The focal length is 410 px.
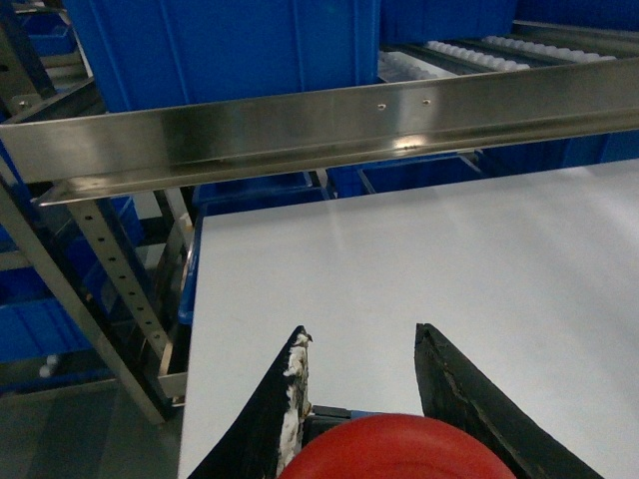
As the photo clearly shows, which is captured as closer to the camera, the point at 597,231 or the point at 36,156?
the point at 36,156

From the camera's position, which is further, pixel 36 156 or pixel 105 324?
pixel 105 324

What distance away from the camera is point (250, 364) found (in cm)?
40.9

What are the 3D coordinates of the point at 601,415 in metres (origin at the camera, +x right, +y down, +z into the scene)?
(0.242, 0.150, 0.356)

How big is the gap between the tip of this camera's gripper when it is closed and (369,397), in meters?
0.301

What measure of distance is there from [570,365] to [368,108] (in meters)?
0.355

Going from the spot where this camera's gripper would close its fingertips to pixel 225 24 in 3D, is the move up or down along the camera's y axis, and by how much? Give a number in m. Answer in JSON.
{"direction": "up", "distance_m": 0.258}

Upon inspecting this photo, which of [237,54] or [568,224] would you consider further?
[568,224]

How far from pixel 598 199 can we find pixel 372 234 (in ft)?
1.130

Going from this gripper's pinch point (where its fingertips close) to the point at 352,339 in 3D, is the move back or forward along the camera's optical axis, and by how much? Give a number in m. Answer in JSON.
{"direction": "forward", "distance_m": 0.326}

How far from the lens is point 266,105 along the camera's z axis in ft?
1.512

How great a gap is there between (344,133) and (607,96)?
36.1 cm

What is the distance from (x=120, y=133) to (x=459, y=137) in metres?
0.419

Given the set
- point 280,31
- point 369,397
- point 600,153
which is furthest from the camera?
point 600,153

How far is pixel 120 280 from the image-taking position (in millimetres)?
783

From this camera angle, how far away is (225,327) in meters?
0.444

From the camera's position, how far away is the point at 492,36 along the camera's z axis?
3.152 feet

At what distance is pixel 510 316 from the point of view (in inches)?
17.31

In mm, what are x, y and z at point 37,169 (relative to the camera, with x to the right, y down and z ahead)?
(-339, -91, 468)

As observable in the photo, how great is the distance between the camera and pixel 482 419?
0.068 m

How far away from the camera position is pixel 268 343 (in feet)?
1.403

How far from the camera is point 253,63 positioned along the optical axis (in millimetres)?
451

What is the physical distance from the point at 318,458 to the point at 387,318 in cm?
39.2

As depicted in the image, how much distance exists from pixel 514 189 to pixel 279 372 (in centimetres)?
62.1

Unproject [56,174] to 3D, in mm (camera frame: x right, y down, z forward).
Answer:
(-321, -87, 474)

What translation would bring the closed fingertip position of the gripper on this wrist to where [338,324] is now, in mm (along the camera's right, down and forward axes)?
(3, 62, 341)

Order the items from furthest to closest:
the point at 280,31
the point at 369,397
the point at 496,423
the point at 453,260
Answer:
the point at 453,260, the point at 280,31, the point at 369,397, the point at 496,423
